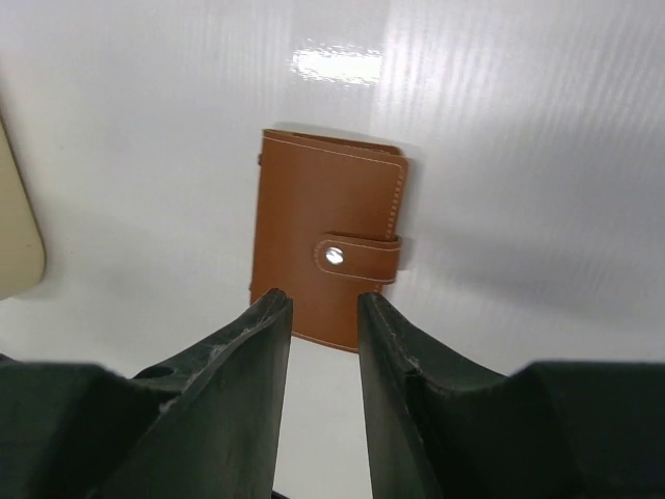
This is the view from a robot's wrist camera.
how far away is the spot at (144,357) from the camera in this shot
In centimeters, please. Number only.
30.5
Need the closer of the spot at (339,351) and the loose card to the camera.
No loose card in view
